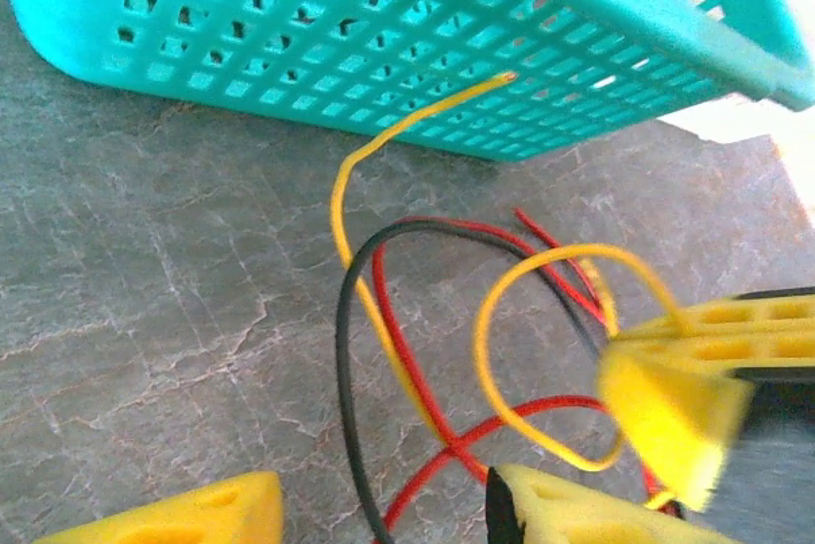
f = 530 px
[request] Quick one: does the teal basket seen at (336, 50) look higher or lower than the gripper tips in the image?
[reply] higher
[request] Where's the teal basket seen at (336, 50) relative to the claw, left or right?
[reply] left
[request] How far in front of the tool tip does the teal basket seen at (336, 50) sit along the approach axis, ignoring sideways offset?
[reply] ~7.6 centimetres
